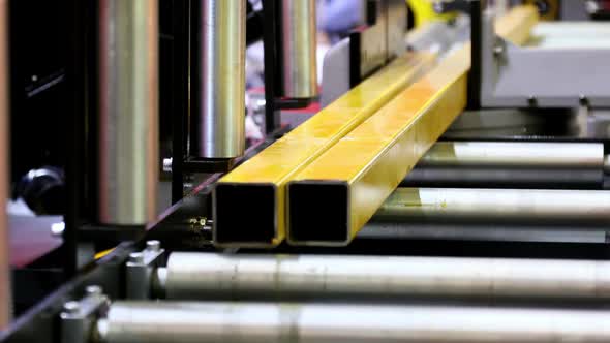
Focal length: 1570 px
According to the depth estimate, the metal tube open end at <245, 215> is 6.5 feet from the camera.
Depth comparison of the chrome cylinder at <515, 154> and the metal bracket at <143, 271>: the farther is the chrome cylinder.
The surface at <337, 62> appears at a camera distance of 11.2 feet.
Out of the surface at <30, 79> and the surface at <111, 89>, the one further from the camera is the surface at <30, 79>.
